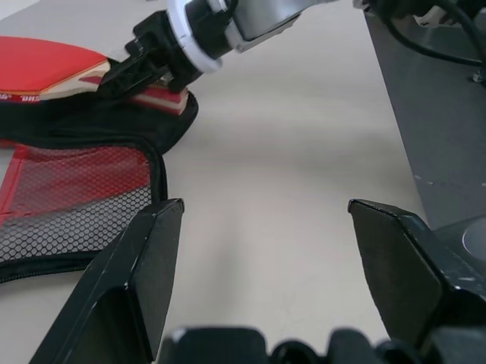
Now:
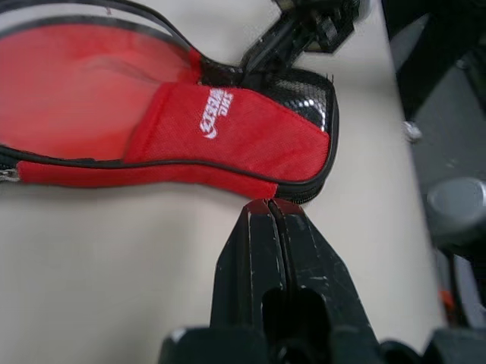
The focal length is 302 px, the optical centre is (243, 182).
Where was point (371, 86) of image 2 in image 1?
[366, 133]
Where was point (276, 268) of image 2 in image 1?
on the gripper
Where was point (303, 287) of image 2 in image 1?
on the gripper
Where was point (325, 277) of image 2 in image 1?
on the gripper
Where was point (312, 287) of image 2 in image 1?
on the gripper
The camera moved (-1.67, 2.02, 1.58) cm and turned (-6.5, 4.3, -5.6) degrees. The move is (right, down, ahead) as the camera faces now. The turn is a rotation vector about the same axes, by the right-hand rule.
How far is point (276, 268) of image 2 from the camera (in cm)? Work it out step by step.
Match in image 1: it moves with the camera, so can't triangulate
Depth ≈ 6.2 cm
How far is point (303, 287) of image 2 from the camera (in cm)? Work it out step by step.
Match in image 1: it moves with the camera, so can't triangulate
Depth ≈ 5.9 cm
